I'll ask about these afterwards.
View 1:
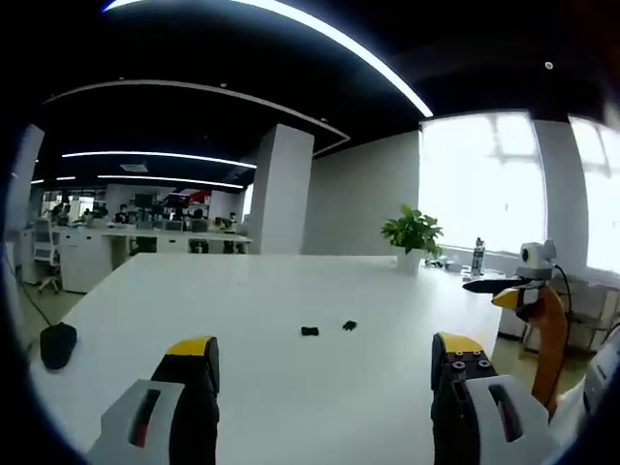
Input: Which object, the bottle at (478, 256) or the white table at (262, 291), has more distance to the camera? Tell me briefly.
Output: The bottle lies farther out.
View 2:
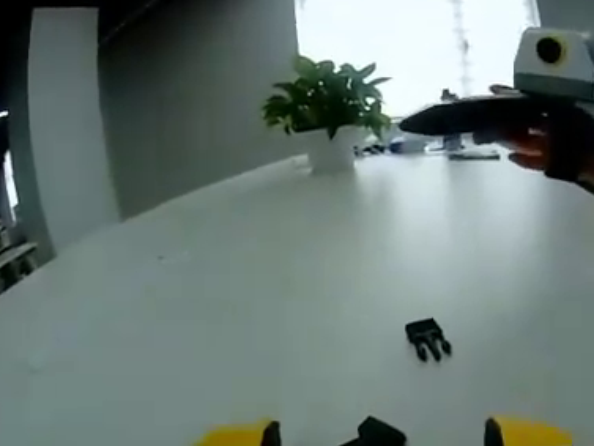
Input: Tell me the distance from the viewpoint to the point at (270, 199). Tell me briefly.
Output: The camera is 72 cm from the point at (270, 199).
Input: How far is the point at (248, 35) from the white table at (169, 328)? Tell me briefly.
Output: Roughly 261 cm in a straight line.
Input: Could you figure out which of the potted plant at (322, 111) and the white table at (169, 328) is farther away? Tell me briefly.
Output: The potted plant, I'd say.
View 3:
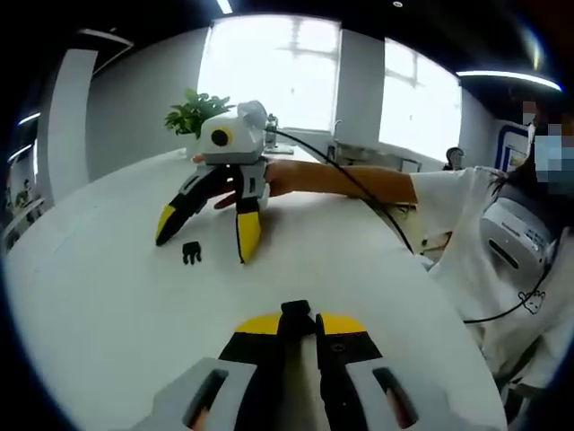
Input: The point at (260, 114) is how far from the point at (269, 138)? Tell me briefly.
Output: Straight line: 107 cm.
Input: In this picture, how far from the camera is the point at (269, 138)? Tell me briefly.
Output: Close to 117 cm.
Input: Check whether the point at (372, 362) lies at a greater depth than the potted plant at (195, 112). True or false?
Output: False
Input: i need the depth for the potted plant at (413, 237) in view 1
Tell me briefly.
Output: Somewhere near 103 cm.
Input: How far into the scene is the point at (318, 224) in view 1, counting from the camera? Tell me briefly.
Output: 397 cm, roughly.
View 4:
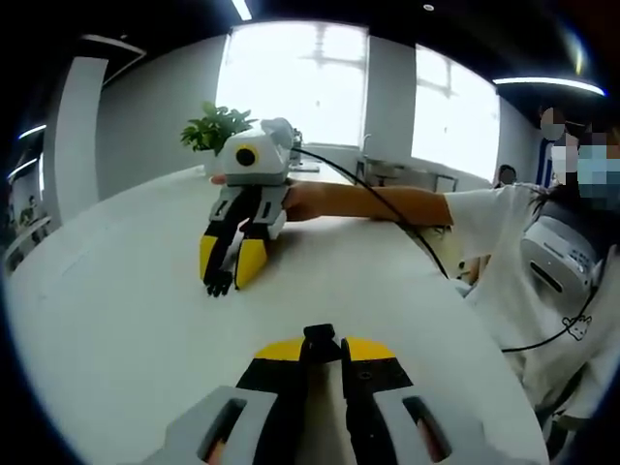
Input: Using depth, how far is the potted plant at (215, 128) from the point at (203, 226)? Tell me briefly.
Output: About 71 cm.
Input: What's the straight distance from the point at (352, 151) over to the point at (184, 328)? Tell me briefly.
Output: 241 cm or so.
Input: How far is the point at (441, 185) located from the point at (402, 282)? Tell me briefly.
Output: Around 262 cm, point to point.
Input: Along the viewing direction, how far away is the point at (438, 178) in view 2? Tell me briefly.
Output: 63 cm or so.
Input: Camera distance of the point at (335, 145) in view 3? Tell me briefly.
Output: Its depth is about 216 cm.
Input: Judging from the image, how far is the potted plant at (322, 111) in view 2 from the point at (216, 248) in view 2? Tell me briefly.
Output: About 60 cm, straight-line.
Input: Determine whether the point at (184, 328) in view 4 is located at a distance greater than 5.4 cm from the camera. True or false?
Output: True
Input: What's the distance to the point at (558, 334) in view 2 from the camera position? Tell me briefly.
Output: 14 cm, roughly.
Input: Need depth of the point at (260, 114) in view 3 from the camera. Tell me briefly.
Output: Roughly 21 cm from the viewpoint.
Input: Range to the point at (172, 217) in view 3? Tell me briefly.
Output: Approximately 20 cm.
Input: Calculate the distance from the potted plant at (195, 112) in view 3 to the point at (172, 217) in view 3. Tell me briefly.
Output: About 82 cm apart.
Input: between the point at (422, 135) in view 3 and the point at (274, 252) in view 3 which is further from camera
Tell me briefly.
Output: The point at (422, 135) in view 3 sits farther back.
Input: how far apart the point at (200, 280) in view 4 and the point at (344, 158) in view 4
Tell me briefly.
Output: Around 233 cm, point to point.
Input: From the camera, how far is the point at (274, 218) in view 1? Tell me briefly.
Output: 300 cm, roughly.
